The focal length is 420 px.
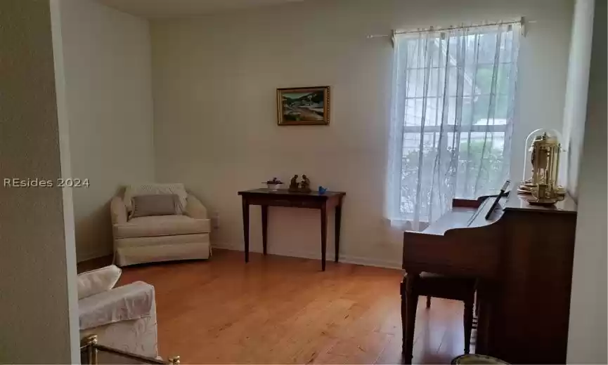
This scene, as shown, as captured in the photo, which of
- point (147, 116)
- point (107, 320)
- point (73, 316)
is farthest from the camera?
point (147, 116)

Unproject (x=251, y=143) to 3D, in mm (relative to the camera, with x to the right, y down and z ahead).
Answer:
(-547, -410, 4461)

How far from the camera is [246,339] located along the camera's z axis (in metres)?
2.45

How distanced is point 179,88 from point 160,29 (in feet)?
2.30

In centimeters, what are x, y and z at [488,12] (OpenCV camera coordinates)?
(151, -140, 347)

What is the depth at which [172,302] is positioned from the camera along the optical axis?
303cm

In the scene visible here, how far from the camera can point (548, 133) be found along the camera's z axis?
3193 mm

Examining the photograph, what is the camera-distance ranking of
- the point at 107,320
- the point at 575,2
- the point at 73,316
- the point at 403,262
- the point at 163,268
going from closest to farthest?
the point at 73,316, the point at 107,320, the point at 403,262, the point at 575,2, the point at 163,268

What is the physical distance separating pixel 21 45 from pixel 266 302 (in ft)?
7.44

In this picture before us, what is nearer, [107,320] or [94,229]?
[107,320]

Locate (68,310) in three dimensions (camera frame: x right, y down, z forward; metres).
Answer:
(-0.73, 0.40, 1.31)

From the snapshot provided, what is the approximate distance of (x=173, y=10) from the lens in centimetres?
437

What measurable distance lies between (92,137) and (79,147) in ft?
0.63

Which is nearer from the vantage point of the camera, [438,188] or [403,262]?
[403,262]

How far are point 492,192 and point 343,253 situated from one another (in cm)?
147

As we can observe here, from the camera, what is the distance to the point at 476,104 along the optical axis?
3.50 meters

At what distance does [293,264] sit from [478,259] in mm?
2337

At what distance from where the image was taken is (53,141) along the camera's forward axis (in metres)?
1.23

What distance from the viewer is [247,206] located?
4.11 meters

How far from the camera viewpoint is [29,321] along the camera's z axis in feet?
4.29

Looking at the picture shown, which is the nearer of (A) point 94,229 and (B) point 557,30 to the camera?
(B) point 557,30

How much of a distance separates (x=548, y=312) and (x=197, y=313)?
2052mm

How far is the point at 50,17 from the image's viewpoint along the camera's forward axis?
1198 millimetres
